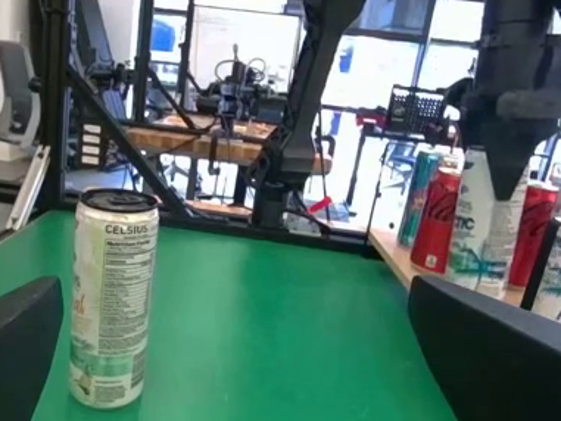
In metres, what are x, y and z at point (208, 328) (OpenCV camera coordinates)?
(-0.077, 0.126, 0.503)

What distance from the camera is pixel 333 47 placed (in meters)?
0.690

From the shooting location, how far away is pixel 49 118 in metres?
0.745

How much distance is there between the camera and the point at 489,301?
0.320ft

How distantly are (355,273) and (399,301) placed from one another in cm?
9.7

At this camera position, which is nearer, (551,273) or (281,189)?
(551,273)

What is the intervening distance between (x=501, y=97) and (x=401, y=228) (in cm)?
28.0

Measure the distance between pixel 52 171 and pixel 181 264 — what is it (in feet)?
1.003

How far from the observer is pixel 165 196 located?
0.841 meters

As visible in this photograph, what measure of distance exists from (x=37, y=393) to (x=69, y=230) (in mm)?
690

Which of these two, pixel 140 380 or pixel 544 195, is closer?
pixel 140 380

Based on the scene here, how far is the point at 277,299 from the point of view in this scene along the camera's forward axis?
0.607 m

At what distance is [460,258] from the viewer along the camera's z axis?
1.707ft

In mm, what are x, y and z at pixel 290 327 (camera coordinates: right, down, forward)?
(10, 131, 542)

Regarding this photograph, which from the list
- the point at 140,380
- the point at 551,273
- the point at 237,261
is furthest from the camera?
the point at 237,261

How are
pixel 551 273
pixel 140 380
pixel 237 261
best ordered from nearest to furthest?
pixel 140 380 < pixel 551 273 < pixel 237 261

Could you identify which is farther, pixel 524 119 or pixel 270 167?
pixel 270 167

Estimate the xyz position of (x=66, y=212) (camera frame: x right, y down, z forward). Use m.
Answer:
(-0.371, 0.003, 0.790)

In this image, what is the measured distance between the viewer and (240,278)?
655 millimetres

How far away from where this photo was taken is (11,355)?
74 millimetres

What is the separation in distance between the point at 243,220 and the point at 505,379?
2.582 feet

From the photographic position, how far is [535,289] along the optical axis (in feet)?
1.728

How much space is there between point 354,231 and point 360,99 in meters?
3.328
